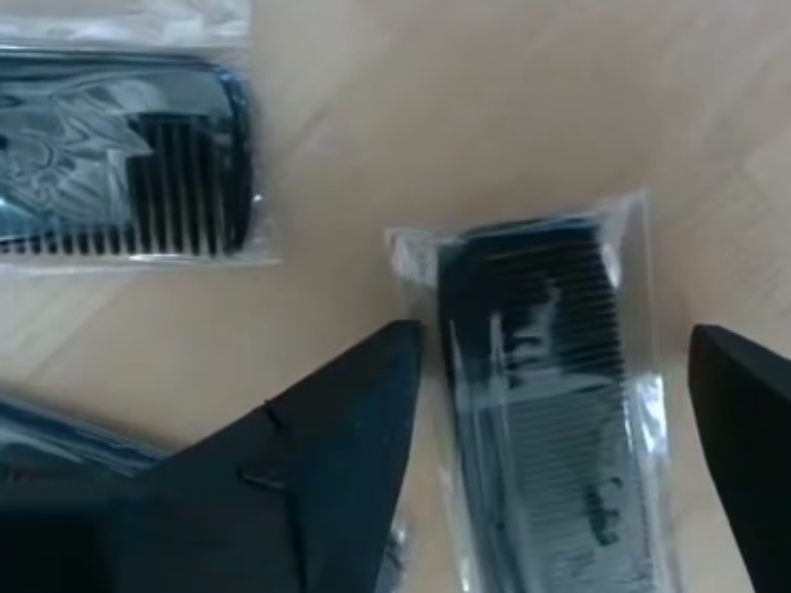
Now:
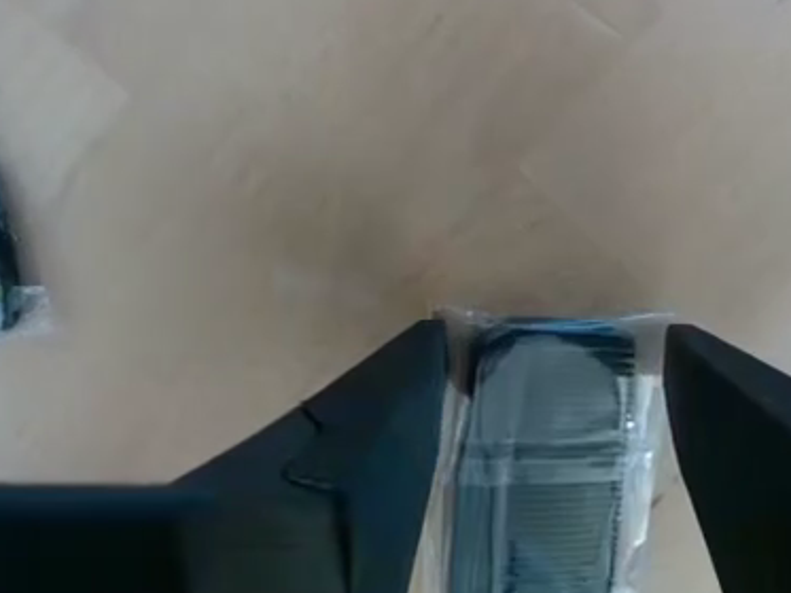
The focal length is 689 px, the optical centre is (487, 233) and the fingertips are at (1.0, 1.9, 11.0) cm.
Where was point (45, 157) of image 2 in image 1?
[300, 93]
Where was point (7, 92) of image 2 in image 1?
[282, 24]
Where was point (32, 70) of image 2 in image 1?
[310, 5]
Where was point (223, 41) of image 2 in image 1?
[491, 1]
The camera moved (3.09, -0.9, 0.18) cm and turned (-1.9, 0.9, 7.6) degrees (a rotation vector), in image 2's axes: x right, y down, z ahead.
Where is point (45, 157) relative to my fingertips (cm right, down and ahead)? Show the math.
Match in image 1: (300, 93)
Lens distortion: small
Without the rotation = (300, 93) rotated by (1.9, -0.9, -7.6) degrees = (268, 95)
Disparity in x = 268 − 45 = 223 px
Pixels from centre = 268 − 487 = -219 px
Depth = (focal length × move right − pixels from centre × move ahead) ÷ disparity = (689 × 3.09 − (-219) × 0.18) ÷ 223 = (2129.01 − (-39.42)) ÷ 223 = 2168.43 ÷ 223 = 9.7 cm
Right of the camera = (x − centre x) × depth ÷ focal length = (45 − 487) × 9.7 ÷ 689 = -6.2 cm
Down from the camera = (y − centre y) × depth ÷ focal length = (157 − 233) × 9.7 ÷ 689 = -1.1 cm
From the fingertips = (right, down, depth) − fingertips = (-6.2, -1.1, 9.7) − (1.0, 1.9, 11.0) = (-7.2, -3.0, -1.3) cm
Between the fingers? no
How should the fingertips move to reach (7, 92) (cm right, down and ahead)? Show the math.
Match in image 1: (282, 24)
Lens distortion: small
Without the rotation = (282, 24) rotated by (1.9, -0.9, -7.6) degrees = (240, 28)
Disparity in x = 240 − 7 = 233 px
Pixels from centre = 240 − 487 = -247 px
Depth = (focal length × move right − pixels from centre × move ahead) ÷ disparity = (689 × 3.09 − (-247) × 0.18) ÷ 233 = (2129.01 − (-44.46)) ÷ 233 = 2173.47 ÷ 233 = 9.3 cm
Right of the camera = (x − centre x) × depth ÷ focal length = (7 − 487) × 9.3 ÷ 689 = -6.5 cm
Down from the camera = (y − centre y) × depth ÷ focal length = (92 − 233) × 9.3 ÷ 689 = -1.9 cm
From the fingertips = (right, down, depth) − fingertips = (-6.5, -1.9, 9.3) − (1.0, 1.9, 11.0) = (-7.5, -3.8, -1.7) cm
Between the fingers? no
